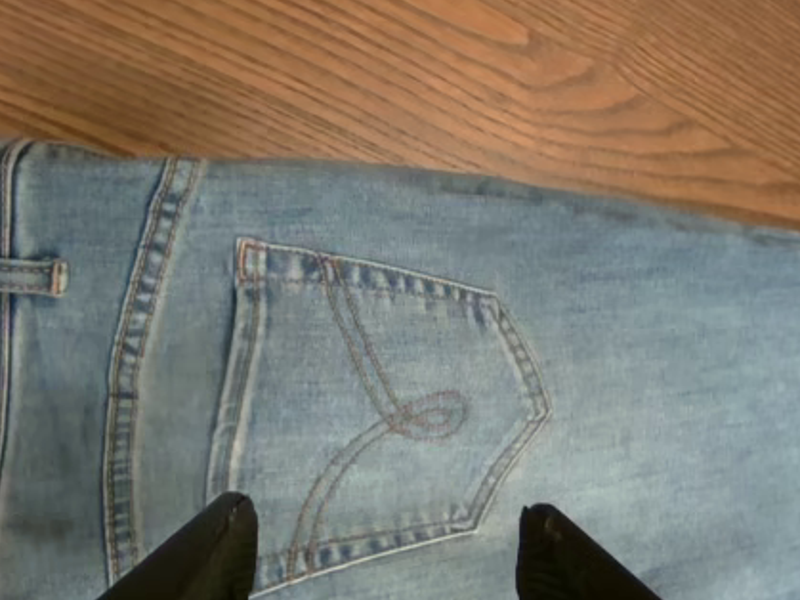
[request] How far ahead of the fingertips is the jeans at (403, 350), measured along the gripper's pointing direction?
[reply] 163 mm forward.
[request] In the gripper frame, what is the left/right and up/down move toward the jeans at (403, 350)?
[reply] 6 mm right and 63 mm down.
